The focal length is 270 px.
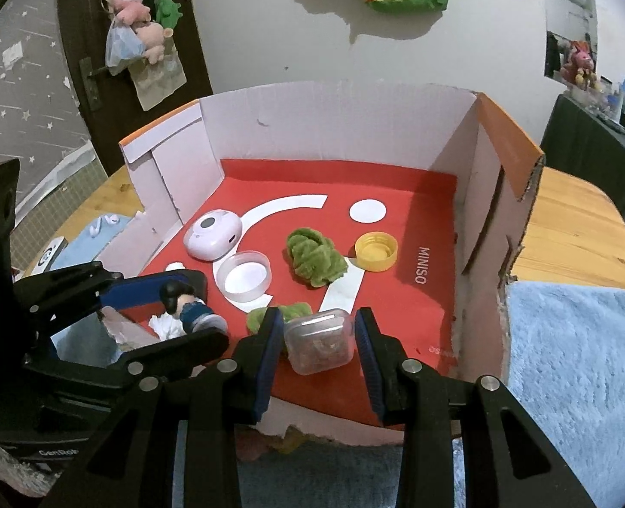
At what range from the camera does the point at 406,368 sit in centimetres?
7.5

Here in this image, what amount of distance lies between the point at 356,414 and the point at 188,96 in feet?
5.28

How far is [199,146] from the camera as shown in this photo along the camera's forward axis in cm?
25.8

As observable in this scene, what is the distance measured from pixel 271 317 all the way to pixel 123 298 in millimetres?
99

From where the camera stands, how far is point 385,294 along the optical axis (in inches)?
6.48

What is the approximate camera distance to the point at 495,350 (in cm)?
8.5

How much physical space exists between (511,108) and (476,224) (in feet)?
3.82

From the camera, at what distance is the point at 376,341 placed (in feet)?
0.30

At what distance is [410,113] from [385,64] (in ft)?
3.44

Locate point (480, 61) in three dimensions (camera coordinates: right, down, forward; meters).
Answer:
(0.693, -0.791, 0.709)

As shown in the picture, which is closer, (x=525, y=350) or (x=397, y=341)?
(x=397, y=341)

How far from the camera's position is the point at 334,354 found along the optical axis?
0.12 m

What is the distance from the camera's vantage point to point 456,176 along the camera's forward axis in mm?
200

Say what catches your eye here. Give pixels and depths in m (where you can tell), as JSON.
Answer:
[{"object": "wooden table", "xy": [577, 227]}, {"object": "clear bag", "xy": [123, 46]}, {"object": "dark door", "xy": [98, 59]}, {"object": "clear case", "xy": [319, 342]}, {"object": "white cardboard box", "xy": [336, 115], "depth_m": 0.212}]

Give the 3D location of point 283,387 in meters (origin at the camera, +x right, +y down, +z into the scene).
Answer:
(-0.016, 0.072, 0.129)

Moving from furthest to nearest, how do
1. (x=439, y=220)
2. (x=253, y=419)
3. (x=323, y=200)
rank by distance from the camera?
1. (x=323, y=200)
2. (x=439, y=220)
3. (x=253, y=419)

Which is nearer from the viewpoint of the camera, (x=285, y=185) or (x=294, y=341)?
(x=294, y=341)

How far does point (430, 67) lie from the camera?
83.8 centimetres
